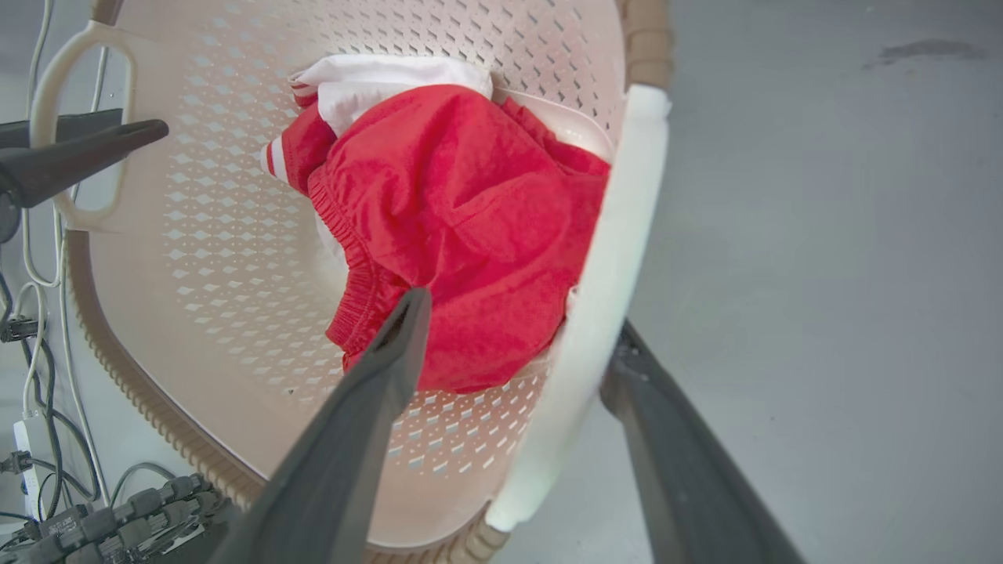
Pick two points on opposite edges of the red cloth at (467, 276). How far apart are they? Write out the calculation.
Physical size: about 18.0 cm
Endpoints: (431, 86), (489, 386)
Size in pixels = sqrt((489 - 431)^2 + (386 - 86)^2) = 306 px
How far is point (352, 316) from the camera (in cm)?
24.0
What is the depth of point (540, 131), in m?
0.238
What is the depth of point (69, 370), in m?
0.569
